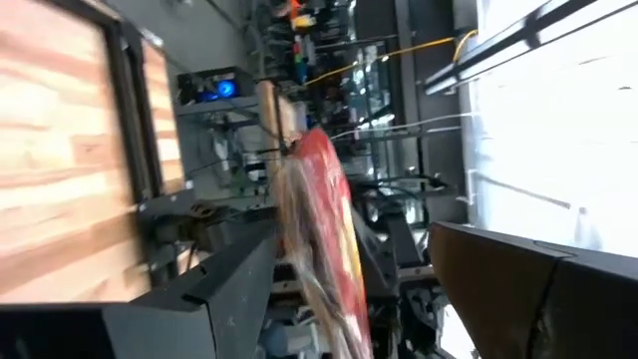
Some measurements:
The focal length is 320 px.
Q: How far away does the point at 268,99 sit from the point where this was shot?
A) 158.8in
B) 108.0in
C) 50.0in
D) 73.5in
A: D) 73.5in
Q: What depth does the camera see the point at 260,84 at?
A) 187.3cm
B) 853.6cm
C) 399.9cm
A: A) 187.3cm
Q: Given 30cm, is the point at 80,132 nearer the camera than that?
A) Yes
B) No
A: B) No
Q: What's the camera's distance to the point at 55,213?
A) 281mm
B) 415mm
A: B) 415mm
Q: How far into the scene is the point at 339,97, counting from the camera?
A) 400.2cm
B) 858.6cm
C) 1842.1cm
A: A) 400.2cm
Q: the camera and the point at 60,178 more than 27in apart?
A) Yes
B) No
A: B) No
